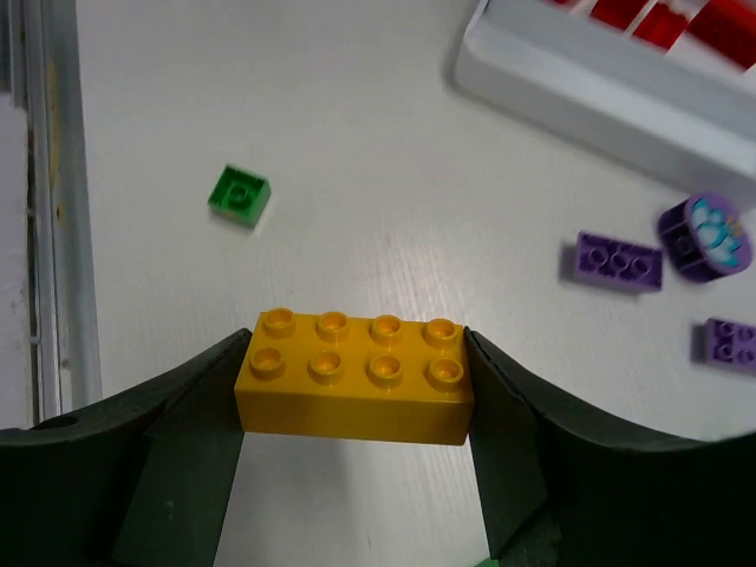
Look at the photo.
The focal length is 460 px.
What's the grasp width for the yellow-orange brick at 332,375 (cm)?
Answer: approx. 3.5 cm
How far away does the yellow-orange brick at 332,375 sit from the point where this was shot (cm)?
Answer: approx. 11.9 cm
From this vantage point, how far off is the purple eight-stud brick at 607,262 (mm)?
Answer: approx. 329 mm
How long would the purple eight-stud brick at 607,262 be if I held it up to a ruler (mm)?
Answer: approx. 63 mm
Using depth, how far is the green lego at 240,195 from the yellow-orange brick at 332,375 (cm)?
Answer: approx. 24.5 cm
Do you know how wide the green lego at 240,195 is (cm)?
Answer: approx. 3.6 cm
